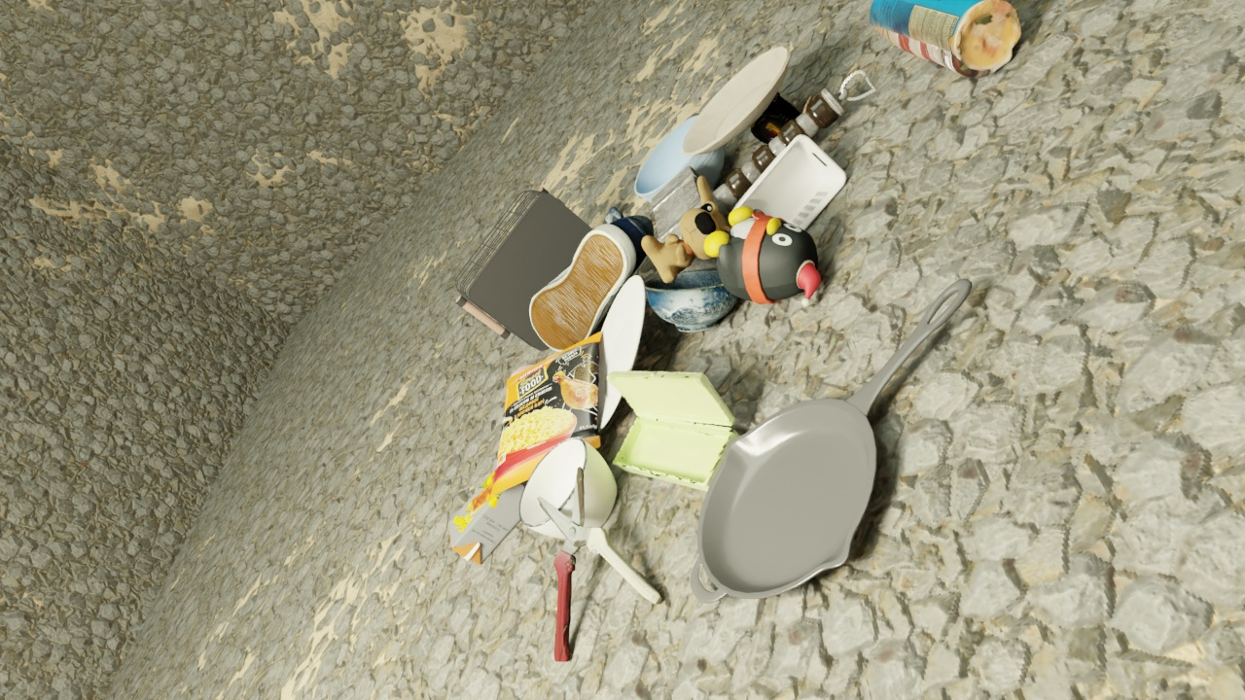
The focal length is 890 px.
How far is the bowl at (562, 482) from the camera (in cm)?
101.9
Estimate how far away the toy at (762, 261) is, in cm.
96.5
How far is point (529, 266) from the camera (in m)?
1.381
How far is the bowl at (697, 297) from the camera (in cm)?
105.9
